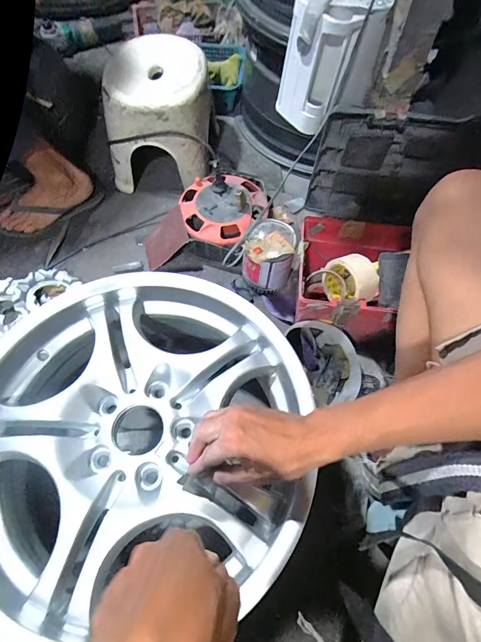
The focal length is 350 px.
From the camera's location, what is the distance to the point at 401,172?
600 millimetres

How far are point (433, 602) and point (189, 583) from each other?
0.791 ft

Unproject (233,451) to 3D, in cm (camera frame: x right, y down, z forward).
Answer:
(-0.7, 12.9, 35.1)

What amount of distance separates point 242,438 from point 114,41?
1329 millimetres

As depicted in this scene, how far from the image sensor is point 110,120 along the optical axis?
75.7 centimetres

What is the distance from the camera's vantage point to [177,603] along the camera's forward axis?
0.177 m

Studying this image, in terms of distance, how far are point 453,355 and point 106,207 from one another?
81.3 cm

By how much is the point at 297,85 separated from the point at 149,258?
0.439m

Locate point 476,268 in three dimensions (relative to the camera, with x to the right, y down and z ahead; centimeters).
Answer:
(25.3, -5.6, 38.2)

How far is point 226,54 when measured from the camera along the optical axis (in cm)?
100.3

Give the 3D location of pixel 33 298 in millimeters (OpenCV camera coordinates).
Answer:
(-416, -45, 713)

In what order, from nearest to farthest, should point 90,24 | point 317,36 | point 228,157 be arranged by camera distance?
point 317,36, point 228,157, point 90,24

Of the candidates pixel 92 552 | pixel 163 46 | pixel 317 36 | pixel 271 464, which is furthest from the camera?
pixel 163 46

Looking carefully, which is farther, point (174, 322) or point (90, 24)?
point (90, 24)

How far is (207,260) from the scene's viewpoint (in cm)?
79.5

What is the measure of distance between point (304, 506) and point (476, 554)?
0.560 feet

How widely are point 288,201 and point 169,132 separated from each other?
1.050 feet

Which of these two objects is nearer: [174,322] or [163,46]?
[174,322]

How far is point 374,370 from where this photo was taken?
0.680 meters

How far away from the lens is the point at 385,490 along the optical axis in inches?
17.05

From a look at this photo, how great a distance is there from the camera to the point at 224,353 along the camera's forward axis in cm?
52.5

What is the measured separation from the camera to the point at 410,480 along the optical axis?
37.2 cm

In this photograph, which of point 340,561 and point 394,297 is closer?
point 340,561
